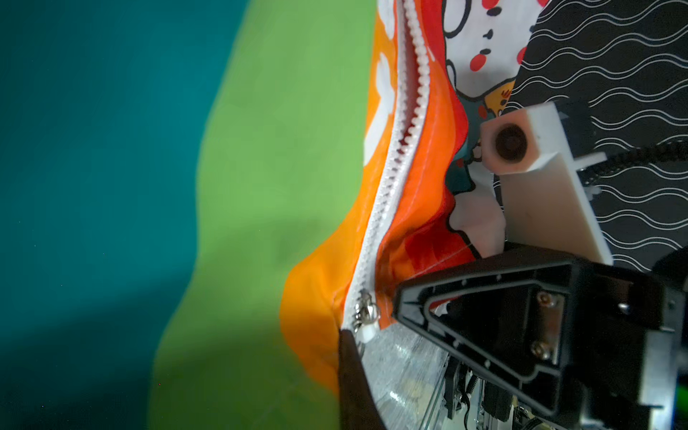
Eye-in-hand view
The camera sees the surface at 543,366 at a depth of 4in.
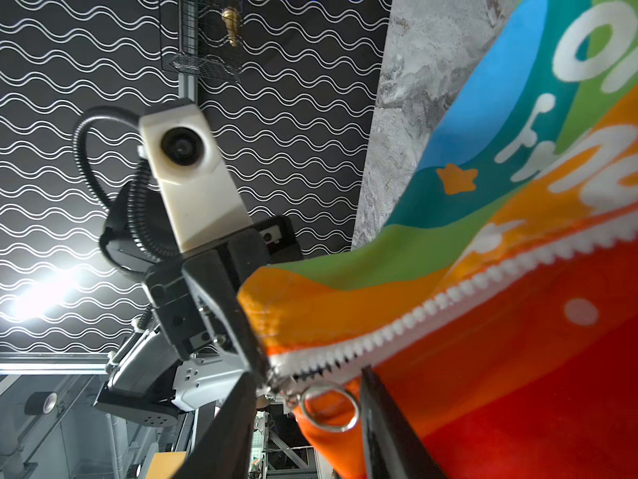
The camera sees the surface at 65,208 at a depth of 22in.
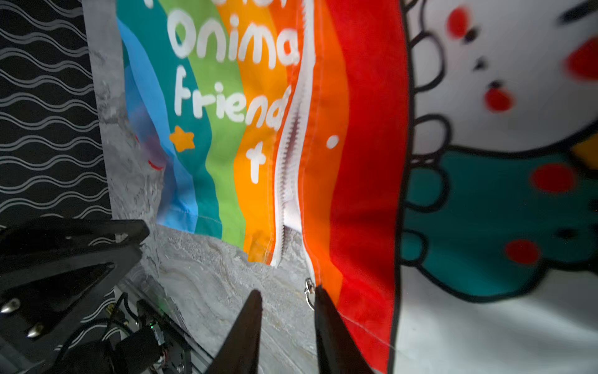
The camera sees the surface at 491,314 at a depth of 4in.
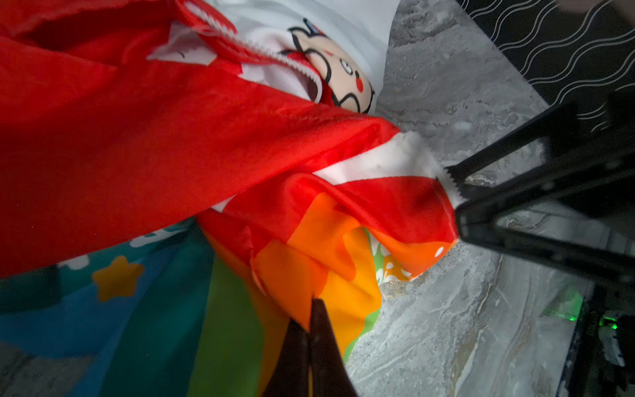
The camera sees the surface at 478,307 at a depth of 9in.
